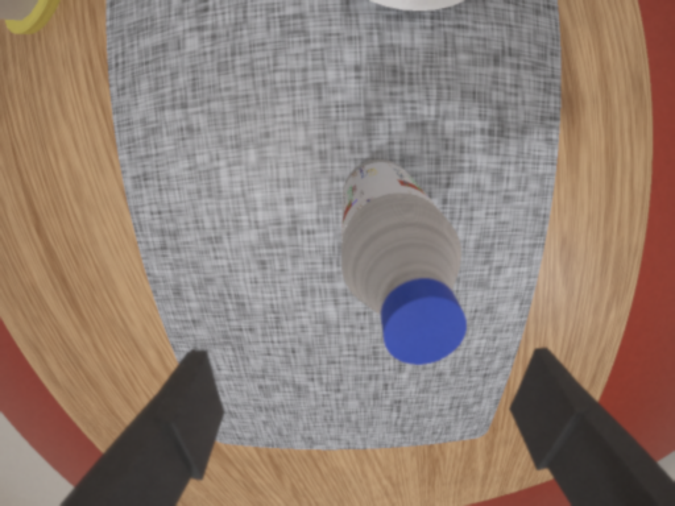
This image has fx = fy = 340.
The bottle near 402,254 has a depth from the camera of 133 mm.
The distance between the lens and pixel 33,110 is 240 mm.
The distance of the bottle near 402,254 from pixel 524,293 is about 254 mm.
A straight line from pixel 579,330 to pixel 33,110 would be 683 mm long.
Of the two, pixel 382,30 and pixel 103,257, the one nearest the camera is pixel 382,30.
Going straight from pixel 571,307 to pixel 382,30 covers 348 mm.
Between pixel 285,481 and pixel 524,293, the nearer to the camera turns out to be pixel 524,293.
